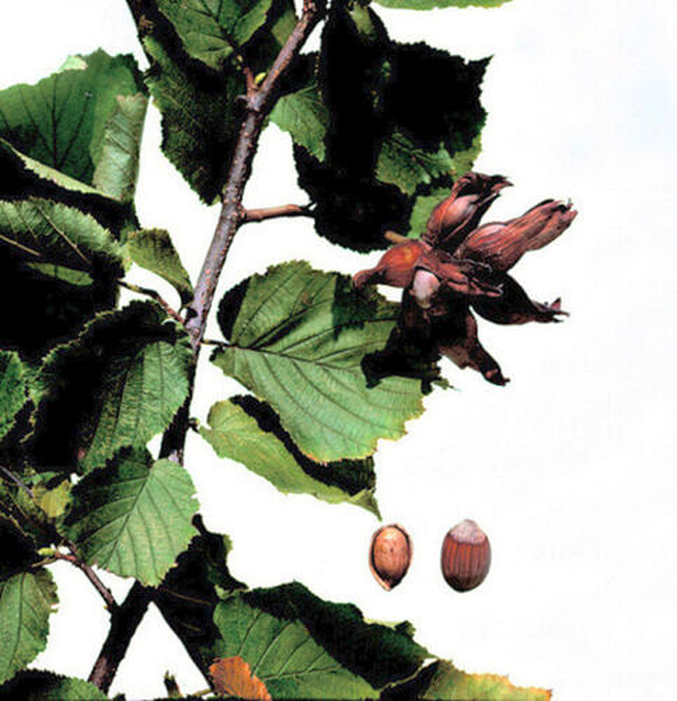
Please tell me the depth of the leaf underside at pixel (316, 358) as seen from the camera. Tell me briefly.
It's roughly 0.516 m from the lens.
Please tell me the depth of the shadowed leaf at pixel (313, 645) as seen from the camera. Tell me briefly.
It's roughly 0.497 m from the lens.
Please tell me the depth of the dark green foliage at pixel (110, 389) as seen from the camera. Tell me briefly.
It's roughly 0.495 m from the lens.
